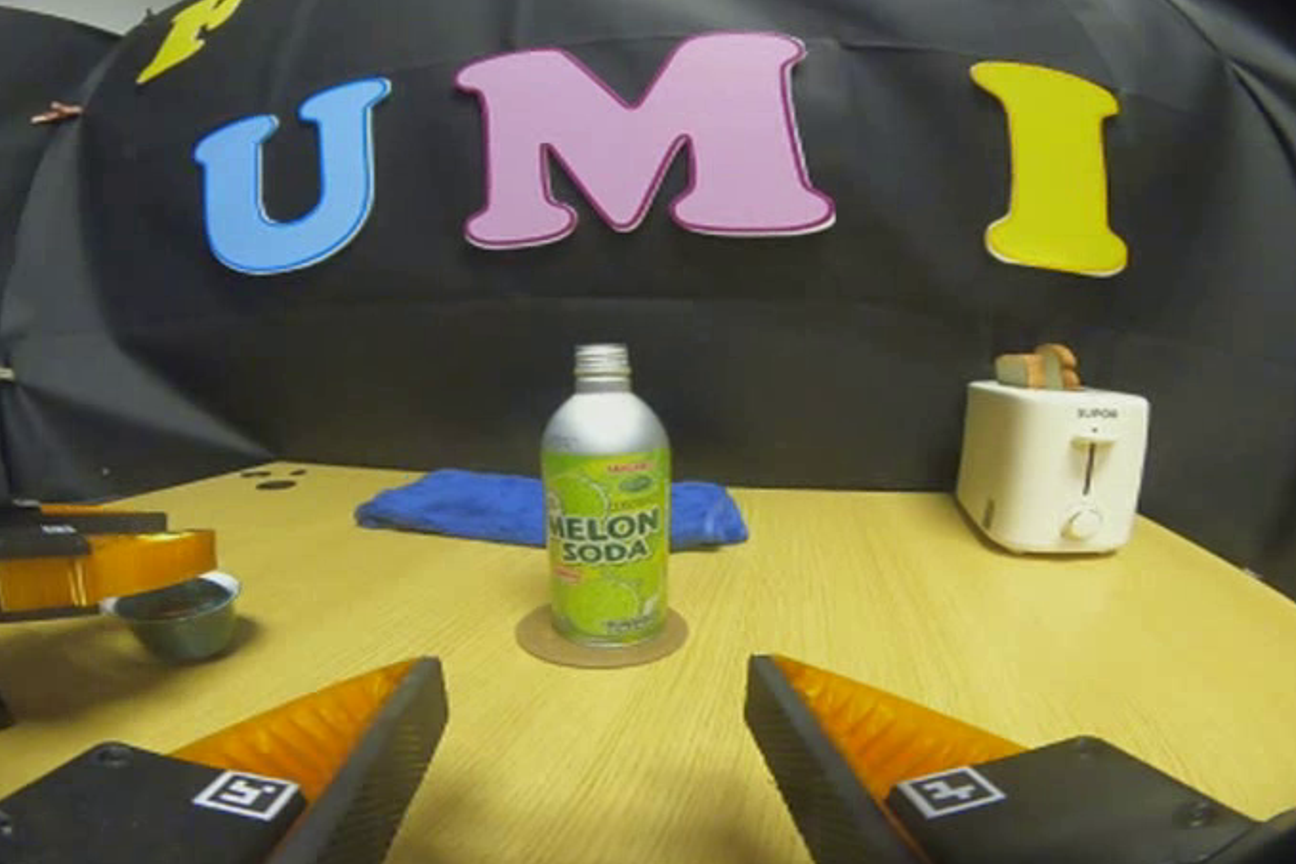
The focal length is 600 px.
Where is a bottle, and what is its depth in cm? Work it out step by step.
Location: (604, 445)
Endpoints: (544, 494), (668, 494)
Span in pixels = 668 - 544 = 124 px
Actual span ~ 6.4 cm
Depth = focal length * actual span / span in pixels = 600 * 6.4 / 124 = 31.0 cm
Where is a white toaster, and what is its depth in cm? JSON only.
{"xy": [1054, 439], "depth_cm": 36.9}
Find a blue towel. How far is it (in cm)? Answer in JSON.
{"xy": [460, 502], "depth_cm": 56.6}
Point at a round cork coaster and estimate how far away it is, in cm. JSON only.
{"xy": [537, 636], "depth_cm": 34.6}
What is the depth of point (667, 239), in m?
0.561
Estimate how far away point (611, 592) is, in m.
0.325
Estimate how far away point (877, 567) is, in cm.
42.6
